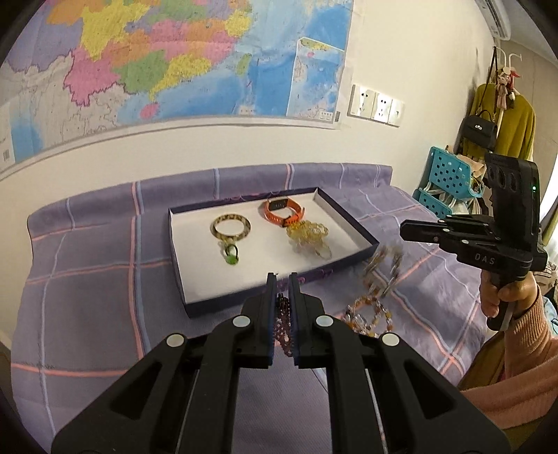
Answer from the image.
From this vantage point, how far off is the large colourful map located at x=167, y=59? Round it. Looks like 10 inches.
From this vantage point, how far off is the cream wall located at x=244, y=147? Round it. Looks like 17 inches.
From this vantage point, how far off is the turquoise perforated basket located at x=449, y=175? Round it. Looks like 28 inches.
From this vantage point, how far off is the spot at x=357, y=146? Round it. Looks like 22 inches.
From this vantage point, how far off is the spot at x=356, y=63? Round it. Looks like 15 inches.
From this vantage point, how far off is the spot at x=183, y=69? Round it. Looks like 11 inches.
